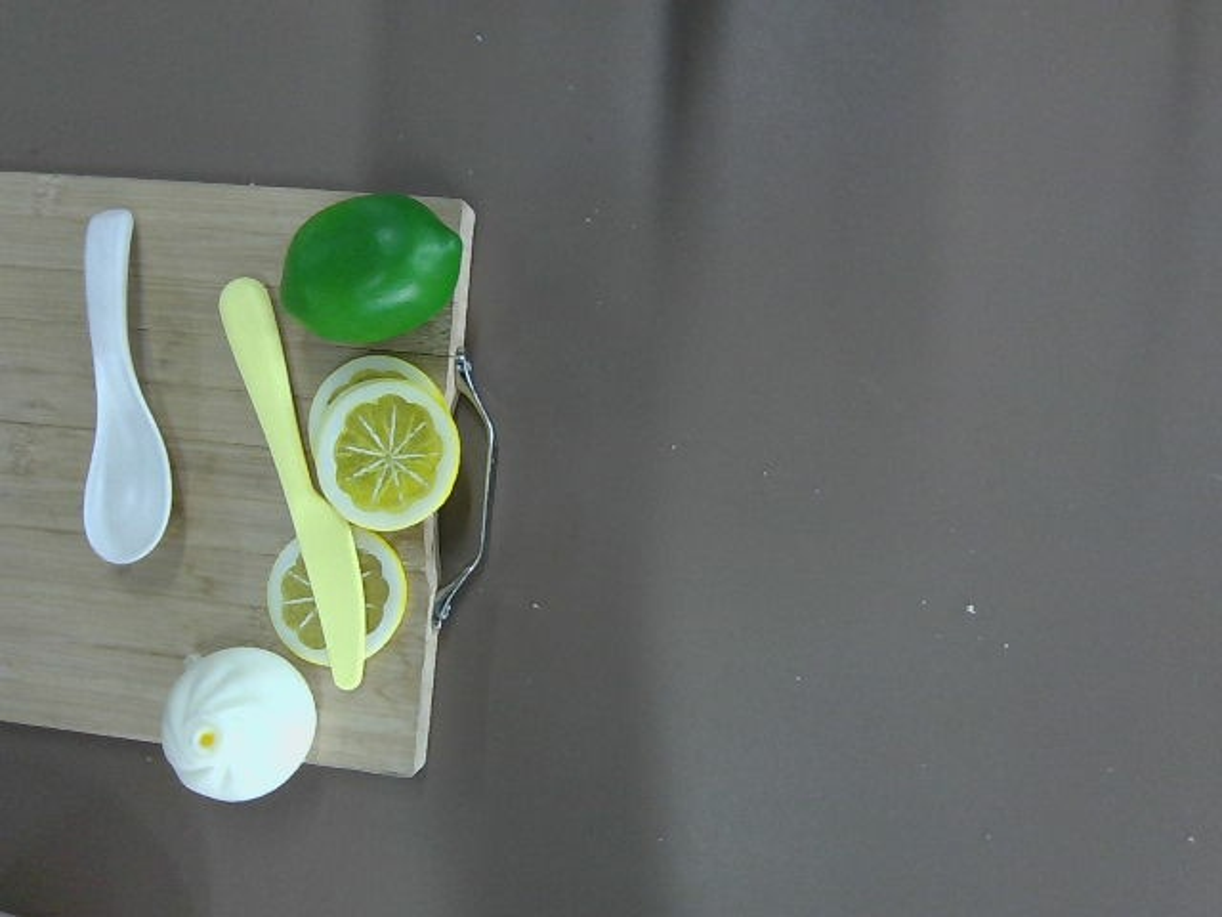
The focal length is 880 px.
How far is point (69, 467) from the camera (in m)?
0.378
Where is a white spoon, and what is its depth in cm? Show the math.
Position in the image: (128, 497)
Edge pixels: (127, 211), (127, 562)
Span in pixels = 562 − 211 = 351 px
True span ≈ 14.7 cm
Distance = focal length × true span ÷ span in pixels = 880 × 14.7 ÷ 351 = 36.9 cm
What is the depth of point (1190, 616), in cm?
34.7
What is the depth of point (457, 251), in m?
0.332
